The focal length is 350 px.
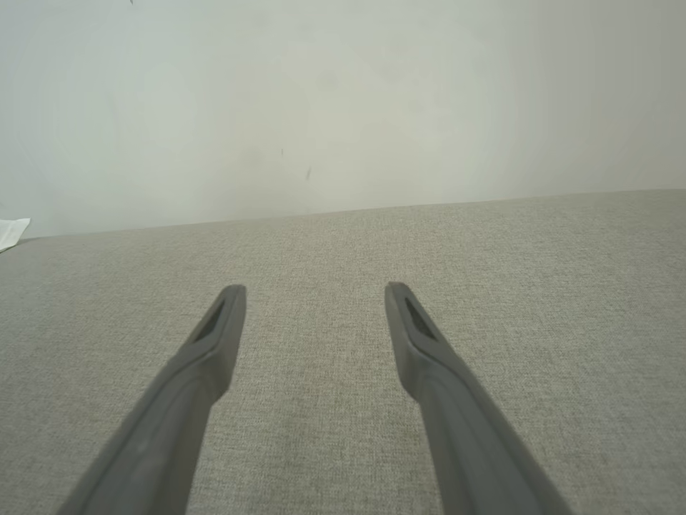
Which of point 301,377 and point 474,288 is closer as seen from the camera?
point 301,377

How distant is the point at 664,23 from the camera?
0.397 meters

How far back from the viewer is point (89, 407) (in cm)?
17.4

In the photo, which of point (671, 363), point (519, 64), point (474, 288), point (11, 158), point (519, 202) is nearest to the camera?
point (671, 363)

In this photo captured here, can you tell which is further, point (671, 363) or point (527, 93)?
point (527, 93)

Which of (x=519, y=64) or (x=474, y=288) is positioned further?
(x=519, y=64)

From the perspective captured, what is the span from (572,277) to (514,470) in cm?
20.9

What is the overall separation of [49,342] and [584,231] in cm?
40.3

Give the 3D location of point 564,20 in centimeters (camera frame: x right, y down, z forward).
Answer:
(24.8, -26.5, 40.8)

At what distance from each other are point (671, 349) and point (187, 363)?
0.221 m

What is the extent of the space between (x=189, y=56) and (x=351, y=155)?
0.246 meters

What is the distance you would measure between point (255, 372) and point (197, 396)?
0.116 m

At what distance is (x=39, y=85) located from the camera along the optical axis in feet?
1.631

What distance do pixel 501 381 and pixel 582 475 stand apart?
4.7 cm

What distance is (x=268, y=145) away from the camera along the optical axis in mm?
507

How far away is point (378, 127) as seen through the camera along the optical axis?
48.2 cm

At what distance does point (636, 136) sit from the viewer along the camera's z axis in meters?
0.453

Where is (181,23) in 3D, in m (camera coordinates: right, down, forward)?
(-0.202, -0.294, 0.446)

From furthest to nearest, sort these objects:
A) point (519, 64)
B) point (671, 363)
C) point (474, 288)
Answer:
point (519, 64) > point (474, 288) > point (671, 363)

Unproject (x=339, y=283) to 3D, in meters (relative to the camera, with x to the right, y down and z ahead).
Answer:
(-0.002, 0.018, 0.244)

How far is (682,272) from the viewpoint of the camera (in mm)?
225

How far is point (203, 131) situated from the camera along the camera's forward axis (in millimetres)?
506

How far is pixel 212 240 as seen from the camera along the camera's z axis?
0.339m
